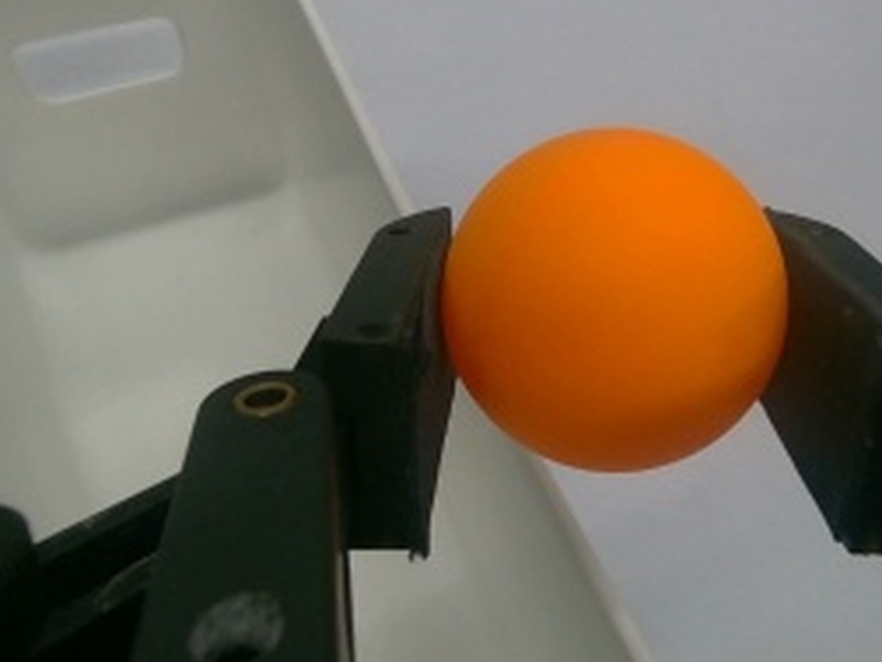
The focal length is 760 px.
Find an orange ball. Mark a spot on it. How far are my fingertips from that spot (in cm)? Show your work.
Where the fingertips would meet: pixel (592, 276), depth ~ 11.2 cm
Orange ball: pixel (614, 281), depth ~ 8.0 cm
Forward = object depth - fingertip depth = 8.0 - 11.2 = -3.2 cm
Right of the fingertips ~ -0.1 cm
Down from the fingertips ~ 0.0 cm
Straight-line distance = sqrt(forward**2 + right**2 + down**2) = sqrt((-3.2)**2 + (-0.1)**2 + 0.0**2) = 3.2 cm
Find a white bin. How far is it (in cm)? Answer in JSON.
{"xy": [124, 194], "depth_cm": 23.7}
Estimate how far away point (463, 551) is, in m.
0.215
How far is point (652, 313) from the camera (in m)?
0.079
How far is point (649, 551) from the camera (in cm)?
23.3
